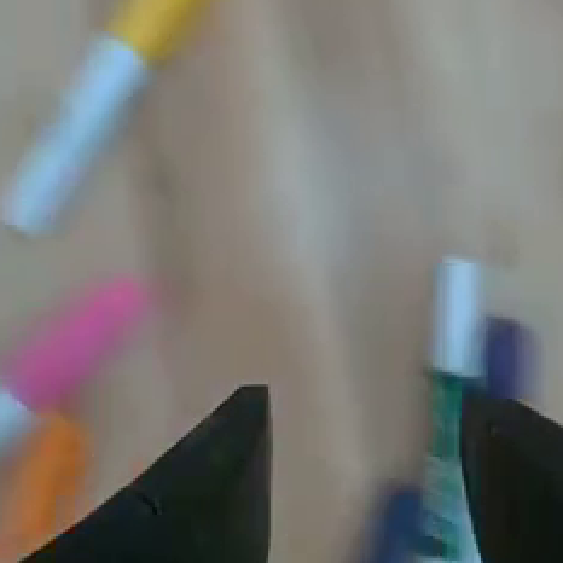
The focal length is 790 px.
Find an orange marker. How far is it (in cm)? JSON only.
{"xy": [54, 457], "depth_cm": 18.6}
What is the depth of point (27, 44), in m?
0.194
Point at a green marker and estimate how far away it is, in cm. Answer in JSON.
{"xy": [457, 300], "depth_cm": 20.9}
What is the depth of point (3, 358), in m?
0.192
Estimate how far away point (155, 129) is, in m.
0.200
